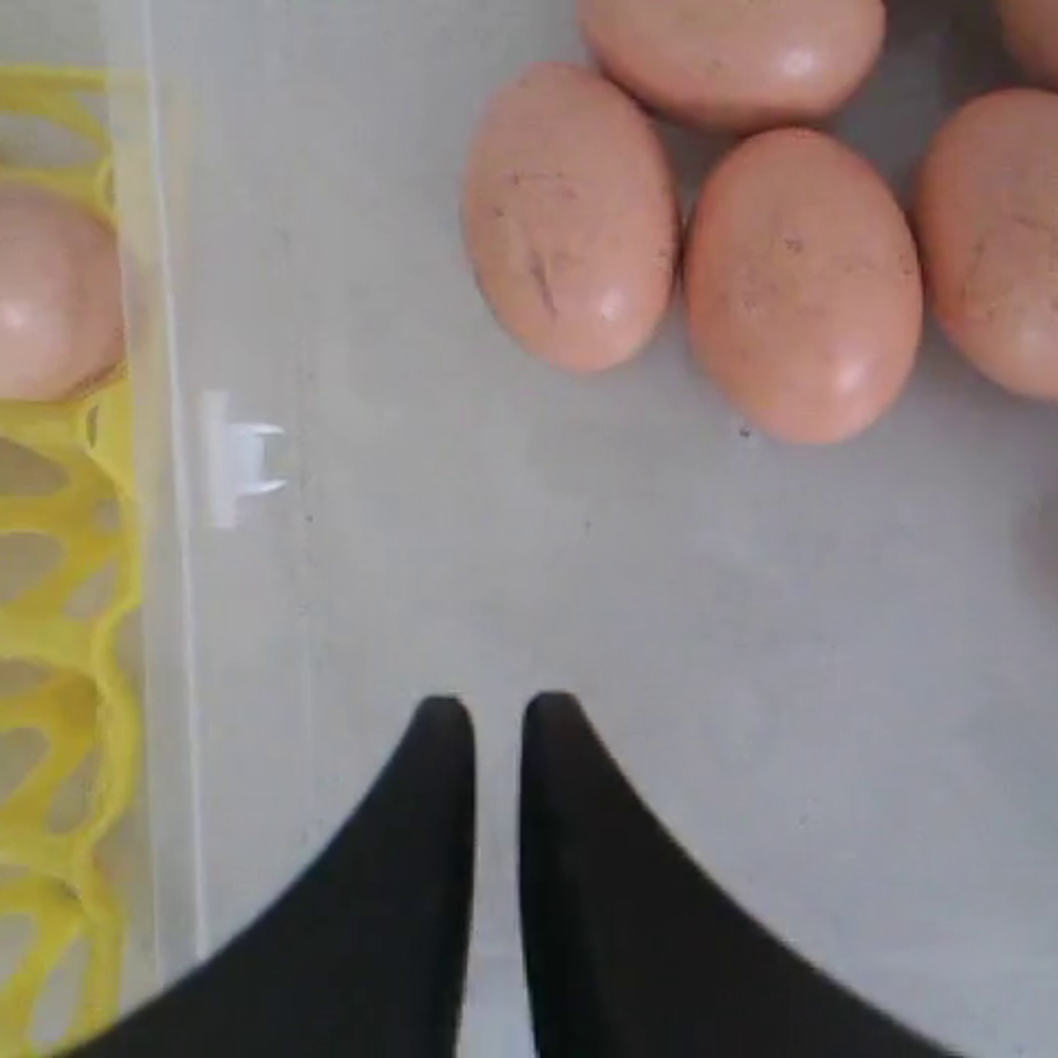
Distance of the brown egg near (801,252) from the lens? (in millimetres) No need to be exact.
approx. 190mm
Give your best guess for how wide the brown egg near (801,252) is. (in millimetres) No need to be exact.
approx. 41mm
